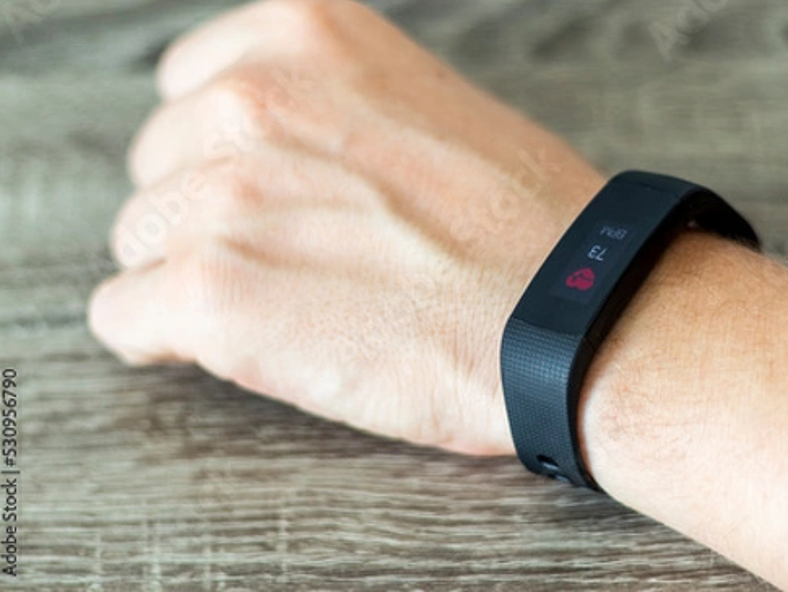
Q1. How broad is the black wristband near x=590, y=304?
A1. A grasp on the black wristband near x=590, y=304 requires a jaw opening of about 1.7 centimetres.

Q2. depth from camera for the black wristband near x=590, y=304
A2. The black wristband near x=590, y=304 lies at roughly 30.6 centimetres from the camera.

